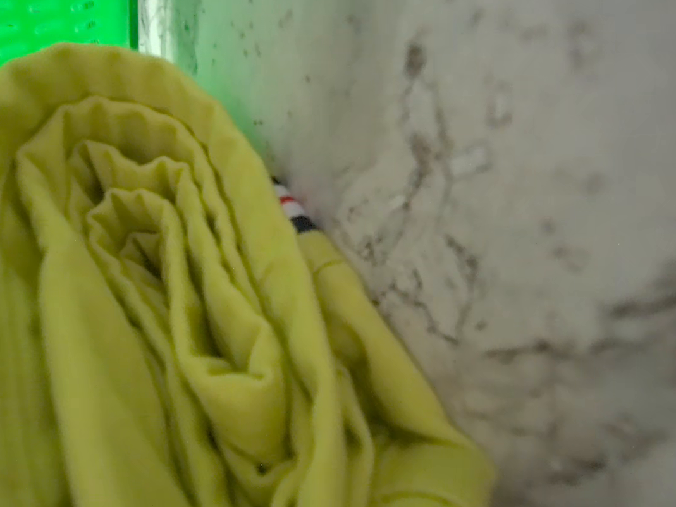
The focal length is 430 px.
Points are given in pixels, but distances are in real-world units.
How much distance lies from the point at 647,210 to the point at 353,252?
0.045 meters

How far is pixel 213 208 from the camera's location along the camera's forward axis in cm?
8.4

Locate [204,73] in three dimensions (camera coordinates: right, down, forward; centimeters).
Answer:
(-3.6, -4.4, 11.2)

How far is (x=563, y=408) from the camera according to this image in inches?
2.12

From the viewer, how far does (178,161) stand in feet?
0.301

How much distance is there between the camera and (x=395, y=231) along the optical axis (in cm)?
6.9

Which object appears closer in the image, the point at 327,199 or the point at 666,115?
the point at 666,115

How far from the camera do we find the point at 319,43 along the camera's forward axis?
72mm

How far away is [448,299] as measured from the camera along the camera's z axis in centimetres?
6.4

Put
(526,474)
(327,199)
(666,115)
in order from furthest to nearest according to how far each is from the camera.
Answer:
(327,199) > (526,474) > (666,115)

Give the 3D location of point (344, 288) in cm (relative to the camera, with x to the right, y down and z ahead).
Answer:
(0.1, 0.6, 7.6)

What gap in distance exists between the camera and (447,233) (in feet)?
0.200

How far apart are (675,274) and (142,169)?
0.086 meters

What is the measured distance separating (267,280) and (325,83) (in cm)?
3.2

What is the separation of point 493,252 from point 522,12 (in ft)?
0.078

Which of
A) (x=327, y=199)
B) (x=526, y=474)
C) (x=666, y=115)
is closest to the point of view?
(x=666, y=115)

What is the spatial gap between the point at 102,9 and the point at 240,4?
8.2cm

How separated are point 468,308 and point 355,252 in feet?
0.079

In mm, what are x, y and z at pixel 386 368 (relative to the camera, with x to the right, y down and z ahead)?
(7, 18, 70)

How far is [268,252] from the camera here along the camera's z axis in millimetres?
76

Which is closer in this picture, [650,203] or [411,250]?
[650,203]

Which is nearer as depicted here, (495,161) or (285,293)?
(495,161)

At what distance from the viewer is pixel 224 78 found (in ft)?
0.340
